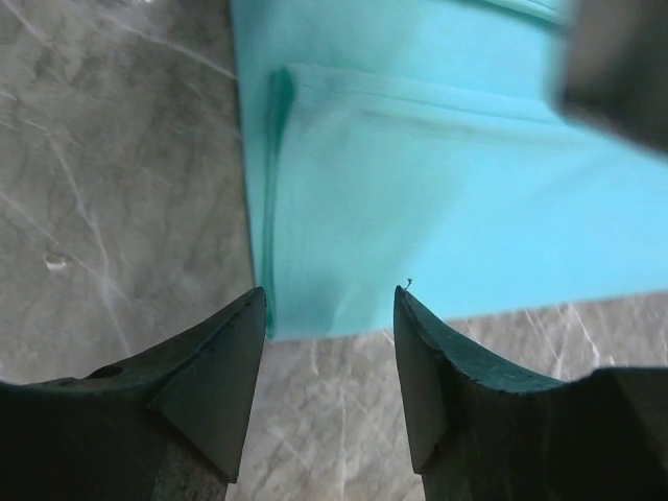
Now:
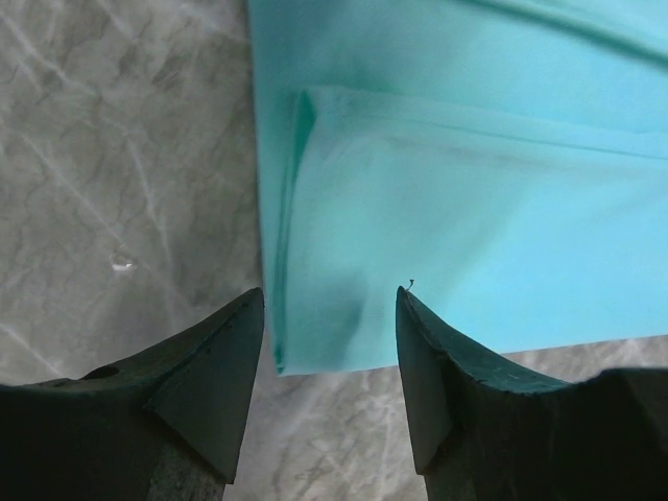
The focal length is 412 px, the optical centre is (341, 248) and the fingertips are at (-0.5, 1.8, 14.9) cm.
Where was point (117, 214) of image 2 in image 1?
[47, 214]
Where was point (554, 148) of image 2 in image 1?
[493, 120]
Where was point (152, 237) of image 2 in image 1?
[85, 234]
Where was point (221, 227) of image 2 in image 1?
[154, 220]
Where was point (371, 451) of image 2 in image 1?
[328, 435]
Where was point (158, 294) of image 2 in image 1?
[96, 291]
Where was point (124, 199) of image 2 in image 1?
[53, 199]
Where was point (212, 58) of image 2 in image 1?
[128, 59]
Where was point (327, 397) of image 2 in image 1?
[277, 383]
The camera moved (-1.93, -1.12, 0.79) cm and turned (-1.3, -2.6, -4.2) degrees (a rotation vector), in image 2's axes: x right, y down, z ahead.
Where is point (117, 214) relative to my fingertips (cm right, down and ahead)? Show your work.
Same point in image 1: (47, 214)
Lens distortion: small
Corrected for the turn = (47, 214) rotated by (1.3, 2.6, 4.2) degrees = (77, 186)
Disparity in x = 77 − 117 = -40 px
Pixels from centre = 77 − 341 = -264 px
Depth = (focal length × move right − pixels from centre × move ahead) / disparity = (412 × (-1.93) − (-264) × 0.79) / (-40) = (-795.16 − (-208.56)) / (-40) = -586.6 / (-40) = 14.7 cm
Right of the camera = (x − centre x) × depth / focal length = (117 − 341) × 14.7 / 412 = -8.0 cm
Down from the camera = (y − centre y) × depth / focal length = (214 − 248) × 14.7 / 412 = -1.2 cm
From the fingertips = (right, down, depth) − fingertips = (-8.0, -1.2, 14.7) − (-0.5, 1.8, 14.9) = (-7.5, -3.0, -0.2) cm
Would closing now pinch that exact spot? no
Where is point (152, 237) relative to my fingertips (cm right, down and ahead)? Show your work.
Same point in image 1: (85, 234)
Lens distortion: small
Corrected for the turn = (85, 234) rotated by (1.3, 2.6, 4.2) degrees = (112, 208)
Disparity in x = 112 − 152 = -40 px
Pixels from centre = 112 − 341 = -229 px
Depth = (focal length × move right − pixels from centre × move ahead) / disparity = (412 × (-1.93) − (-229) × 0.79) / (-40) = (-795.16 − (-180.91)) / (-40) = -614.25 / (-40) = 15.4 cm
Right of the camera = (x − centre x) × depth / focal length = (152 − 341) × 15.4 / 412 = -7.1 cm
Down from the camera = (y − centre y) × depth / focal length = (237 − 248) × 15.4 / 412 = -0.4 cm
From the fingertips = (right, down, depth) − fingertips = (-7.1, -0.4, 15.4) − (-0.5, 1.8, 14.9) = (-6.6, -2.2, 0.5) cm
Would closing now pinch that exact spot? no
